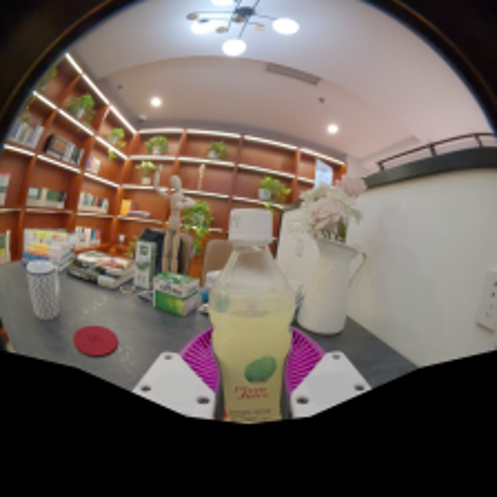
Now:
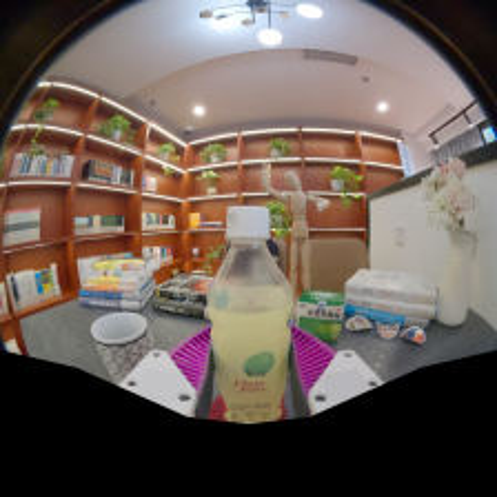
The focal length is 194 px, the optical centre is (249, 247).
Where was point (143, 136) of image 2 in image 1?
[100, 118]
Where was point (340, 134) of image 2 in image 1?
[281, 147]
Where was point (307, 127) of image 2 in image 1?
[249, 135]
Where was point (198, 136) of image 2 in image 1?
[148, 126]
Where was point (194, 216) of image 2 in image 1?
[125, 203]
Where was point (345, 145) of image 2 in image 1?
[283, 158]
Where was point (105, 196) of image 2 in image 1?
[55, 171]
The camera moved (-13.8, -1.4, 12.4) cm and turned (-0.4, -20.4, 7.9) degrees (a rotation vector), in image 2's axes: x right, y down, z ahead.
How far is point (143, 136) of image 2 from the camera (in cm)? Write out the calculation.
Match in image 1: (100, 118)
Lens distortion: too large to triangulate
Estimated depth ≈ 168.6 cm
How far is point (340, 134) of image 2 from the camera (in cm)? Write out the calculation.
Match in image 1: (281, 147)
Lens distortion: too large to triangulate
Estimated depth ≈ 205.4 cm
